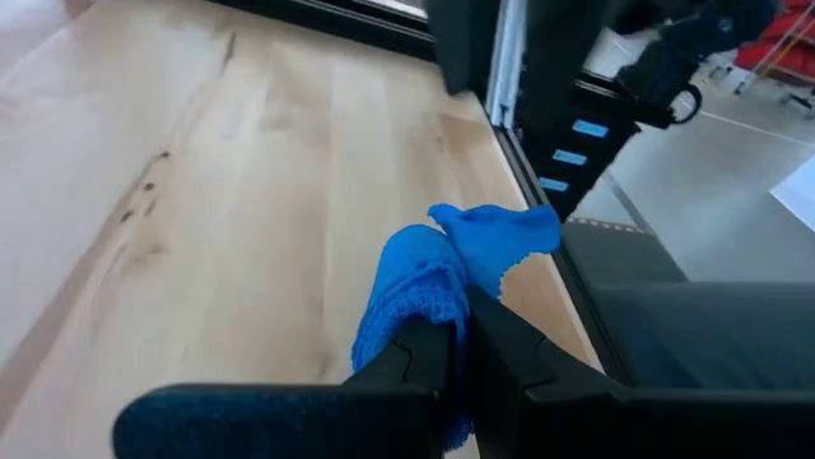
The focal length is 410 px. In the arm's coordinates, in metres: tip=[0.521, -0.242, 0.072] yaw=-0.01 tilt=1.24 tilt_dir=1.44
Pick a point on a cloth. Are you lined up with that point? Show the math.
Cloth: at (433, 281)
Going straight down, the gripper lands at: (448, 304)
Offset right in the image ≈ -0.010 m
Offset up in the image ≈ -0.008 m (measured in the arm's xy plane; from this camera angle, the point appears above the landing spot)
Image right, in the arm's axes = (cos(yaw), sin(yaw)) = (cos(-0.01), sin(-0.01)) = (1.000, -0.010)
Image up, in the arm's axes = (-sin(yaw), cos(yaw)) = (0.010, 1.000)
Move = offset right · image right + offset up · image up = -0.010 · (1.000, -0.010) + (-0.008) · (0.010, 1.000) = (-0.010, -0.008) m
Target = tip + move = (0.521, -0.242) + (-0.010, -0.008) = (0.511, -0.250) m
Length of the move = √((-0.010)² + (-0.008)²) = 0.013 m
Lined up (within 0.02 m)? 0.013 < 0.02, so yes
